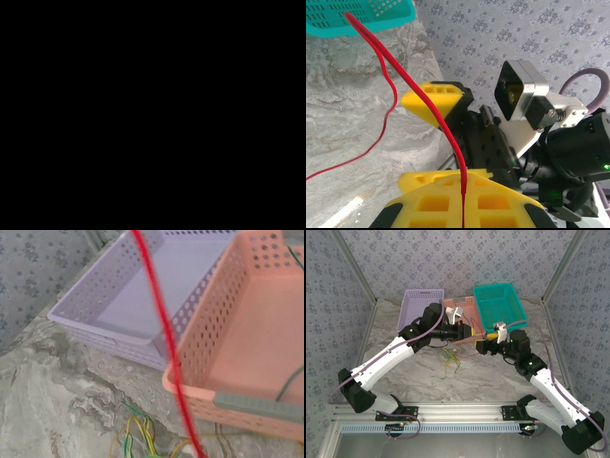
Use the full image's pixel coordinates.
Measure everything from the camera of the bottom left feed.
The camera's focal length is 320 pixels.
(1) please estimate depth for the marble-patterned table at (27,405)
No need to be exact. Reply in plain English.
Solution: Looking through the camera, the marble-patterned table at (27,405) is about 54 cm away.
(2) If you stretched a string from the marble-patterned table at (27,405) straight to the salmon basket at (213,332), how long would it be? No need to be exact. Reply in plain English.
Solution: A string stretched from the marble-patterned table at (27,405) to the salmon basket at (213,332) would measure 34 cm.
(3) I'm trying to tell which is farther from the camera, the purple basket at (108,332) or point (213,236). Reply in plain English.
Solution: Between the purple basket at (108,332) and point (213,236), the more distant from the lens is point (213,236).
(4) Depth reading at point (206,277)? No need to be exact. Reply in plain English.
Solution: The distance from the camera to point (206,277) is 45 cm.
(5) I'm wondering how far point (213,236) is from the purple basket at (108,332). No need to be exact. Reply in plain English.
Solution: Between the purple basket at (108,332) and point (213,236), the distance is 33 cm.
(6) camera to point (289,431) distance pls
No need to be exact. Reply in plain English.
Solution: Point (289,431) appears at a camera distance of 31 cm.
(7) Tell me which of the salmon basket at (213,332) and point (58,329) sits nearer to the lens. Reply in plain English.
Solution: From the camera's viewpoint, the closer of the salmon basket at (213,332) and point (58,329) is the salmon basket at (213,332).
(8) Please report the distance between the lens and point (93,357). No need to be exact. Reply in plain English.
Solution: The distance from the camera to point (93,357) is 56 cm.
